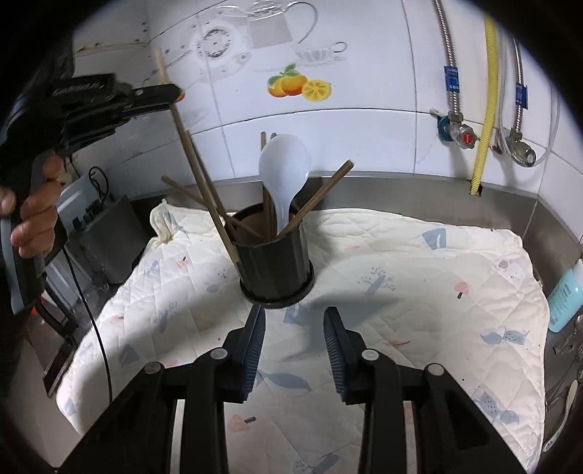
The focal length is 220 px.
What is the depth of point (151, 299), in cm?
34.6
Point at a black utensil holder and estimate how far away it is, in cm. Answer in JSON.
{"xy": [276, 270], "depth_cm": 26.5}
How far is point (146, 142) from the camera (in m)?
0.385
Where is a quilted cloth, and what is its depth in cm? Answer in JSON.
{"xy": [456, 296], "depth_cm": 25.5}
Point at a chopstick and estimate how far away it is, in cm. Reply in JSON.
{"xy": [349, 165], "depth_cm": 17.3}
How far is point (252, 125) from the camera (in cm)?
33.6
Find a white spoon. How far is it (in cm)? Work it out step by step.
Location: (284, 160)
Opposite edges: (259, 173), (299, 190)
Apparent size = sqrt((299 - 259)**2 + (190 - 173)**2) = 43 px
Real size ~ 5.9 cm
Depth = focal length * real size / apparent size = 220 * 5.9 / 43 = 30.2 cm
